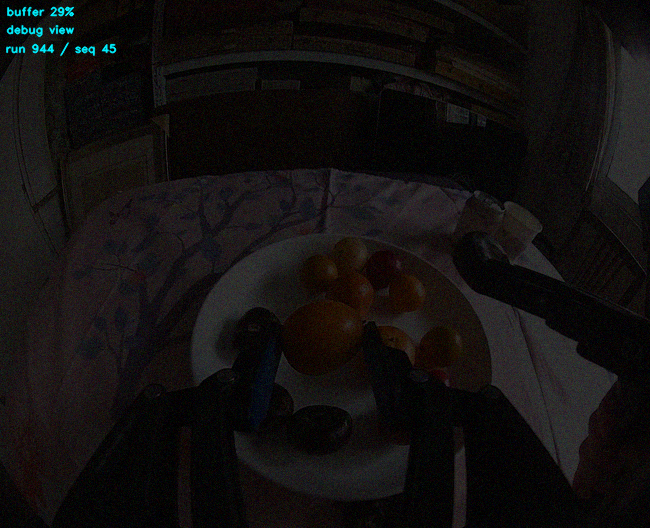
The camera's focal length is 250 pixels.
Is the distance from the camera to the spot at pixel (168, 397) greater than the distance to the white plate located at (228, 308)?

Nope.

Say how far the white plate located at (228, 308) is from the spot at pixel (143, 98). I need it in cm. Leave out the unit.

115.5

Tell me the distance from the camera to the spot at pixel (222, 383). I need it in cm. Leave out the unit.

7.1

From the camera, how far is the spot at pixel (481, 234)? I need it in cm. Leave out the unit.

12.3

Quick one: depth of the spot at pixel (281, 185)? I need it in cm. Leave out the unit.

41.7

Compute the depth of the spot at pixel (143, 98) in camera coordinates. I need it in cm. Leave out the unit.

69.2

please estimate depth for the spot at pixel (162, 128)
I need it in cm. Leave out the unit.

72.2

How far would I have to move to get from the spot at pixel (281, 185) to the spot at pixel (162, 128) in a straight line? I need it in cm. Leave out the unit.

75.0

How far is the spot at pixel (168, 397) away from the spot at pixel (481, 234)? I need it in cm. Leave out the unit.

16.9

